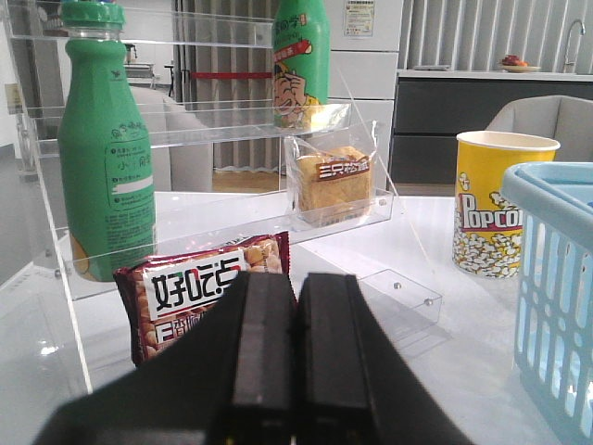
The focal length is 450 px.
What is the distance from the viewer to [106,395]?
6.3 centimetres

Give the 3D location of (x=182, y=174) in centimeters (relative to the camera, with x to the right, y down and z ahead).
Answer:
(-41.7, -9.9, 165.9)

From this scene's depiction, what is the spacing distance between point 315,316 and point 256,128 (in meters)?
0.409

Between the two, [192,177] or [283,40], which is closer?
[283,40]

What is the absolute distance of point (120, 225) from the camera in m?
0.346

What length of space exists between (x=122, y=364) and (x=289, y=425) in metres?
0.401

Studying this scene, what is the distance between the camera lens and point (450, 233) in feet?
2.499

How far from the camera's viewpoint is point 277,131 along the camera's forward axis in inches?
19.96

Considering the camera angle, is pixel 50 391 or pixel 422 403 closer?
pixel 422 403

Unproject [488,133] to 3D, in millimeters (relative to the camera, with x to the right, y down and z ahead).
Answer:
(265, -95, 634)

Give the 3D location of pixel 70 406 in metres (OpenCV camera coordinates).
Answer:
(-0.030, 0.027, 0.060)

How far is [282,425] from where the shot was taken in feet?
0.229

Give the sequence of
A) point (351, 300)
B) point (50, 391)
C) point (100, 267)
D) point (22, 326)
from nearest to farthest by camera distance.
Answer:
point (351, 300)
point (100, 267)
point (50, 391)
point (22, 326)

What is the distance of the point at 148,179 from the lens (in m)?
0.359

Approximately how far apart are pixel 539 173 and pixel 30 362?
1.604 ft

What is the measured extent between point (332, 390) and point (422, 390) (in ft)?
0.049

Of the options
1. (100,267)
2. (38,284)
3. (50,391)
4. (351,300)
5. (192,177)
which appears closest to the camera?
(351,300)

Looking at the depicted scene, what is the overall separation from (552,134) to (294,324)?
72.86 inches

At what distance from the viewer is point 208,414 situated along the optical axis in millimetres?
61

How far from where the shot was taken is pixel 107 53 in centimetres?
32.1

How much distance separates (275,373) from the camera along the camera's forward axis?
0.250 feet

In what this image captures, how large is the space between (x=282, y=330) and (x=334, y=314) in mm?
12

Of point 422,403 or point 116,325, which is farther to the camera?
point 116,325
